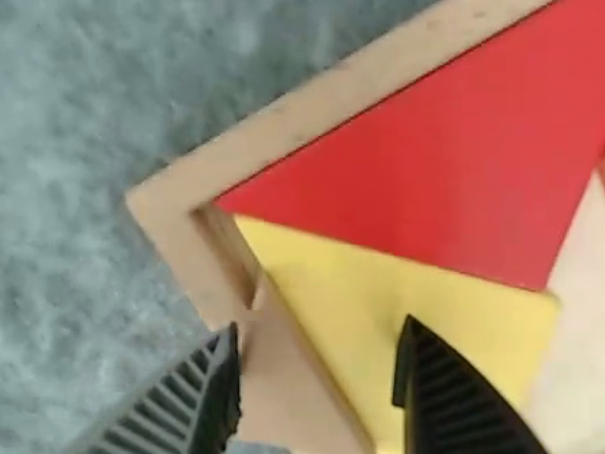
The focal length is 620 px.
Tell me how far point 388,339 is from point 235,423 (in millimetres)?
33

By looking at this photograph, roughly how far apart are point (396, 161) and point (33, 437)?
0.315 feet

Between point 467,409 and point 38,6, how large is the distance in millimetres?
97

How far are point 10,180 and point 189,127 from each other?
0.117 feet

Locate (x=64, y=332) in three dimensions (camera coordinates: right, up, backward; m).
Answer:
(-0.048, -0.021, -0.123)

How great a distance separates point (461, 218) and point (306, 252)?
29 mm

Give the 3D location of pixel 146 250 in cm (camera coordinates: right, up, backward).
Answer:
(-3.0, -0.5, -11.9)

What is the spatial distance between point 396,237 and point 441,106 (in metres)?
0.024

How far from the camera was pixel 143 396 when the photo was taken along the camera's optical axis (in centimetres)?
9.8

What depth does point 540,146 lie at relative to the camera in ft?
0.354

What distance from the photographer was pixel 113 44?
108mm

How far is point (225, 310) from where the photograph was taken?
0.115m

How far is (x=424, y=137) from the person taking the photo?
10.7cm

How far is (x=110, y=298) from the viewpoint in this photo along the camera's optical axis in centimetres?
12.1

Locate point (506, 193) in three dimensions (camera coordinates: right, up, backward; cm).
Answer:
(3.6, 0.6, -11.1)

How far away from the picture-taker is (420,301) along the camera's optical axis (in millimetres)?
118

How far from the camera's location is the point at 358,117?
4.19 inches

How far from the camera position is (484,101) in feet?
0.346
